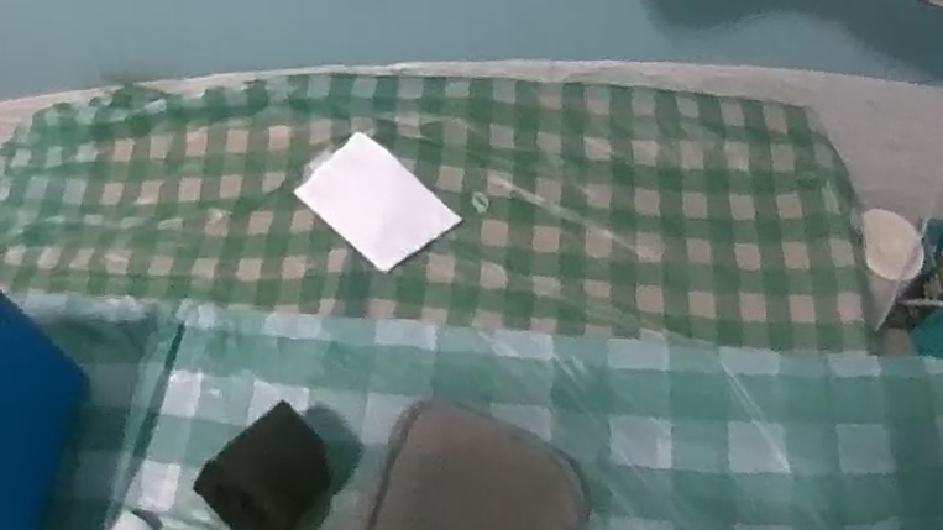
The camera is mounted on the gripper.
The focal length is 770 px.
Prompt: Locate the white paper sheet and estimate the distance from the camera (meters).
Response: 380,199, 0.90 metres

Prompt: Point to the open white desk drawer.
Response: not in frame

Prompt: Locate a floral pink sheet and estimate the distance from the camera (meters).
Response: no floral pink sheet in this image

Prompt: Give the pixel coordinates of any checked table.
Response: 787,487

